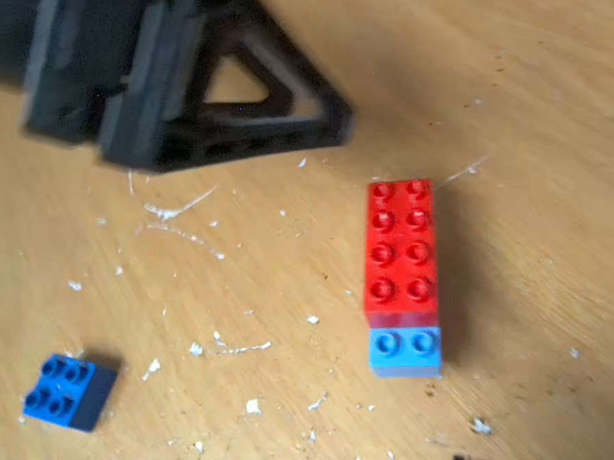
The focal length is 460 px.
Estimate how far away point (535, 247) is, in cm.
25.7
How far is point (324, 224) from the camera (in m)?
0.292
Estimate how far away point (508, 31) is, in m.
0.343
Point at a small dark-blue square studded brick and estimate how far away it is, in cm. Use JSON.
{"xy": [72, 391], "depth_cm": 25.0}
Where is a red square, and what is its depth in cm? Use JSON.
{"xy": [399, 229], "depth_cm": 21.3}
